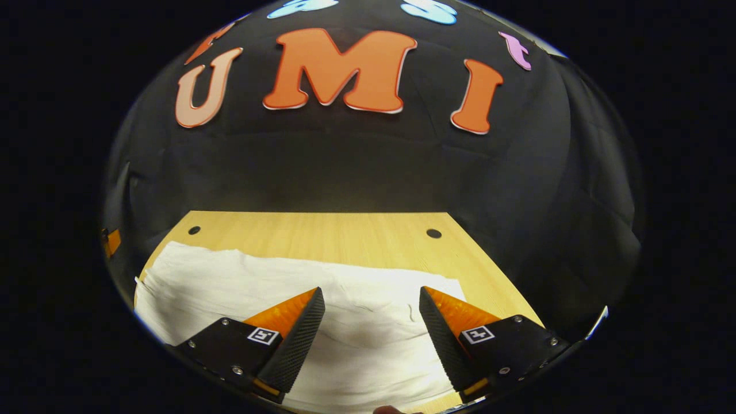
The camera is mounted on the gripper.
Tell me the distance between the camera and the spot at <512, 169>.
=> about 53.5 cm
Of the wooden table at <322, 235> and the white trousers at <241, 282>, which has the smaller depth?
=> the white trousers
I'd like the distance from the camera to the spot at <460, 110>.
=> about 39.2 cm
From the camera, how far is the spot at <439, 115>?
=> about 40.3 cm
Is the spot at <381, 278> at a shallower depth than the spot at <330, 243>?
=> yep
